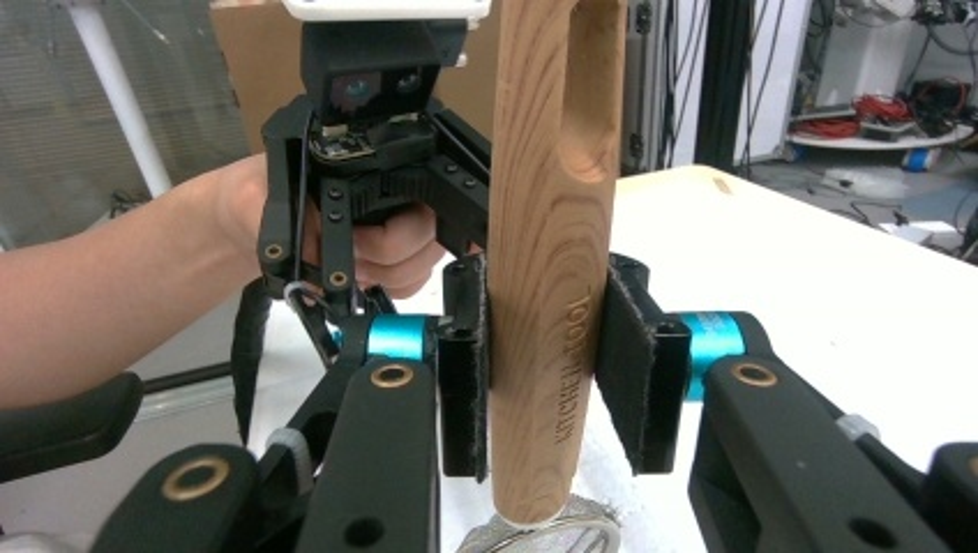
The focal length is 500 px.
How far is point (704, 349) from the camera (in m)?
0.079
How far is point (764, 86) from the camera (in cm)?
217.5
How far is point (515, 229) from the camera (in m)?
0.086
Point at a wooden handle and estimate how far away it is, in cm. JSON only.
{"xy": [561, 35], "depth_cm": 7.3}
